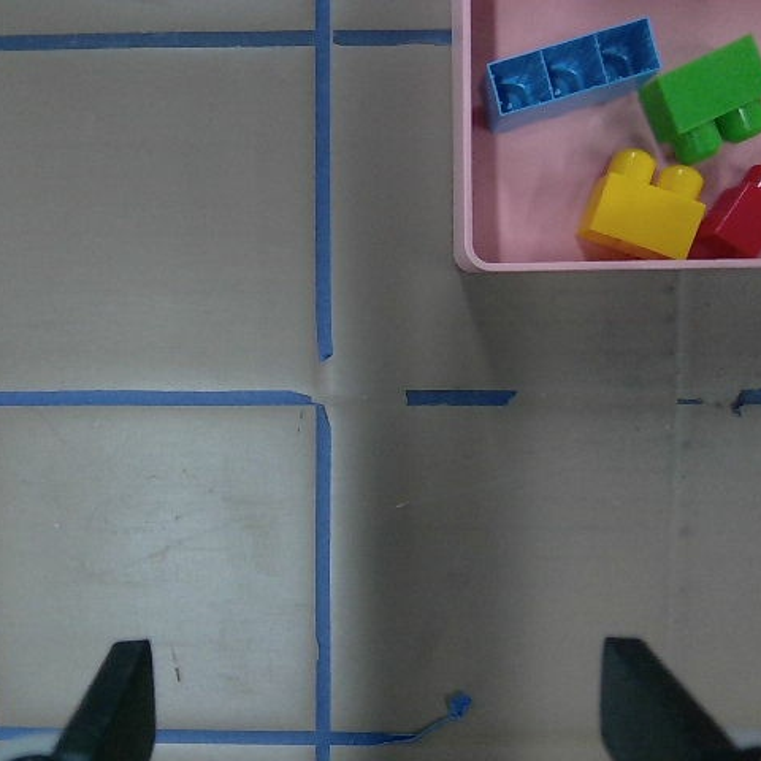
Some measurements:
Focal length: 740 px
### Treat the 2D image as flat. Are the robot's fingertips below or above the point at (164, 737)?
above

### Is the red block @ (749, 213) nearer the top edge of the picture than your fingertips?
yes

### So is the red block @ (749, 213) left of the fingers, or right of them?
right

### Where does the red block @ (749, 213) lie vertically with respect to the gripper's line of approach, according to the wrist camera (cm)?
12.9 centimetres up

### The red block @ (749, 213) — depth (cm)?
approximately 45.4 centimetres

